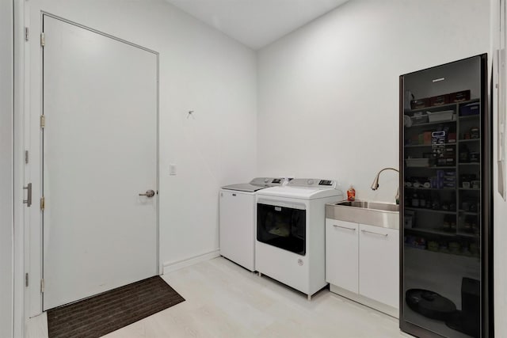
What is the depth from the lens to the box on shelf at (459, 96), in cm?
150.2
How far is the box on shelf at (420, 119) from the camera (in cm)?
168.2
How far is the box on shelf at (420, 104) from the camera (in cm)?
168.1
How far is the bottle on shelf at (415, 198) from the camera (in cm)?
168.5
